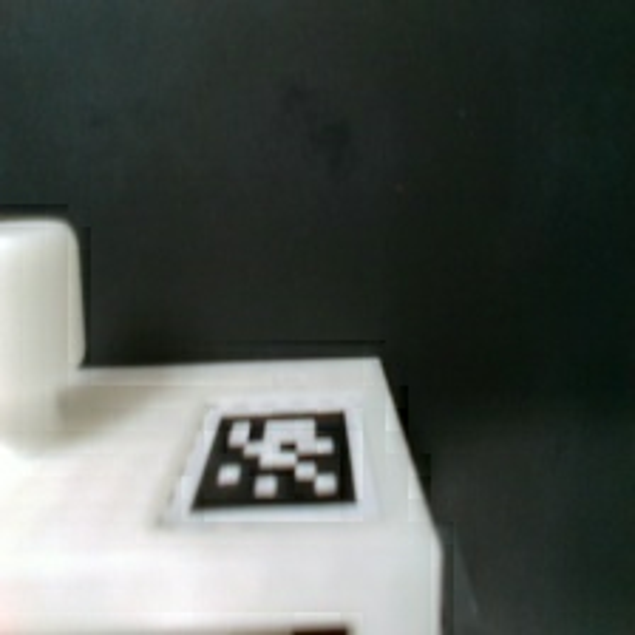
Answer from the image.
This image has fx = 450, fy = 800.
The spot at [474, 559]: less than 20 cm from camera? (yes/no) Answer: yes
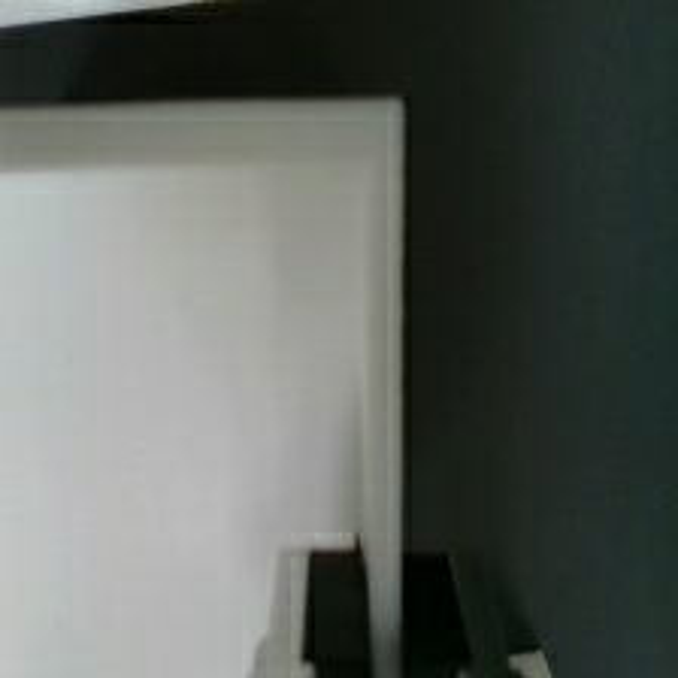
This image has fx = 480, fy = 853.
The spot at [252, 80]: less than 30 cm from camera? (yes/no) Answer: yes
